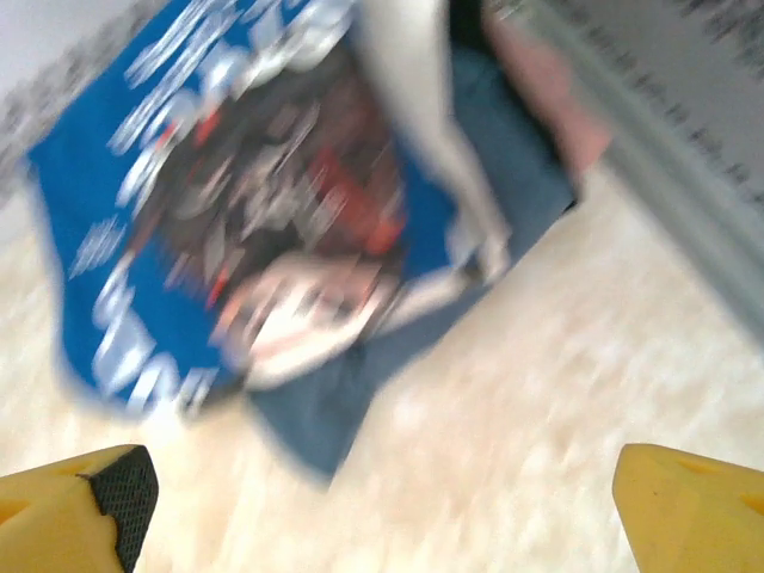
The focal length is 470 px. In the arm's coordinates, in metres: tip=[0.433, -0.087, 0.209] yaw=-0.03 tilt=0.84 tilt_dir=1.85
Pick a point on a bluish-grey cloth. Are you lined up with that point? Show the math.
Bluish-grey cloth: pixel (322, 406)
Spot straight below the gripper: (491, 461)
Offset right in the image ≈ -0.086 m
Offset up in the image ≈ 0.030 m
Image right, in the arm's axes = (cos(yaw), sin(yaw)) = (cos(-0.03), sin(-0.03)) = (1.000, -0.030)
Image up, in the arm's axes = (-sin(yaw), cos(yaw)) = (0.030, 1.000)
Move = offset right * image right + offset up * image up = -0.086 * (1.000, -0.030) + 0.030 * (0.030, 1.000) = (-0.085, 0.033) m
Goal = tip + move = (0.433, -0.087) + (-0.085, 0.033) = (0.348, -0.054) m
Length of the move = sqrt((-0.085)^2 + 0.033^2) = 0.091 m
Lined up (within 0.02 m)? 0.091 >= 0.02, so no
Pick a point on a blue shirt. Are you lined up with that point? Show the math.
Blue shirt: pixel (179, 239)
Spot straight below the gripper: (491, 461)
Offset right in the image ≈ -0.137 m
Offset up in the image ≈ 0.110 m
Image right, in the arm's axes = (cos(yaw), sin(yaw)) = (cos(-0.03), sin(-0.03)) = (1.000, -0.030)
Image up, in the arm's axes = (-sin(yaw), cos(yaw)) = (0.030, 1.000)
Move = offset right * image right + offset up * image up = -0.137 * (1.000, -0.030) + 0.110 * (0.030, 1.000) = (-0.134, 0.114) m
Goal = tip + move = (0.433, -0.087) + (-0.134, 0.114) = (0.299, 0.027) m
Length of the move = sqrt((-0.134)^2 + 0.114^2) = 0.176 m
Lined up (within 0.02 m)? 0.176 >= 0.02, so no
